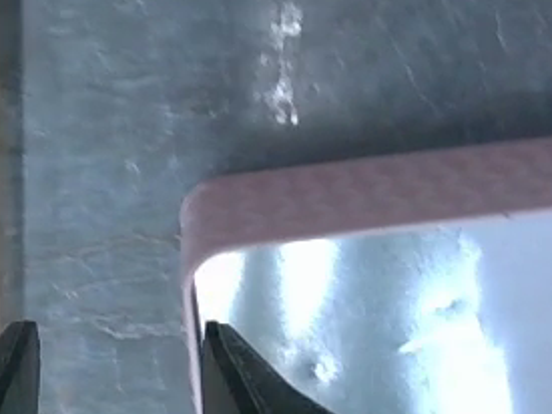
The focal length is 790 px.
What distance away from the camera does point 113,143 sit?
0.226 m

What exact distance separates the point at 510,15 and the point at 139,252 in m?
0.123

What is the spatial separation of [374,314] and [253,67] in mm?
86

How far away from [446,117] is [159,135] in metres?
0.081

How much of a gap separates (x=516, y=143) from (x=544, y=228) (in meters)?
0.027

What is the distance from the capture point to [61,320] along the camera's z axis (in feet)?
0.804

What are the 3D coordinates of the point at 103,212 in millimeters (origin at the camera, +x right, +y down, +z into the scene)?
(-52, 1, 234)

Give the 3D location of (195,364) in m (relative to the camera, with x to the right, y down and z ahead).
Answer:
(-0.021, 0.042, 0.208)

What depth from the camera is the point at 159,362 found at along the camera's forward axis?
254 mm

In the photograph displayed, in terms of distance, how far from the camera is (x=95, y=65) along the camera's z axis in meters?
0.218

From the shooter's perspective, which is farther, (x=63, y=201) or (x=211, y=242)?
(x=63, y=201)

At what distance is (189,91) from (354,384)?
0.358 feet

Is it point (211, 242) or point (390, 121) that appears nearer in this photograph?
point (211, 242)

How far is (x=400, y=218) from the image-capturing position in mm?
192

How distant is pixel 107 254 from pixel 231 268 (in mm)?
39

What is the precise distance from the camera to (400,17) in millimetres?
223

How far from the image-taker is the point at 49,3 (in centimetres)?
21.0

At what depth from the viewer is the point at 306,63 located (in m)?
0.224

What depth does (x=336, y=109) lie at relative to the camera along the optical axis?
23.0 centimetres

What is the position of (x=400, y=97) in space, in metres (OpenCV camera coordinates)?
(0.034, -0.030, 0.231)
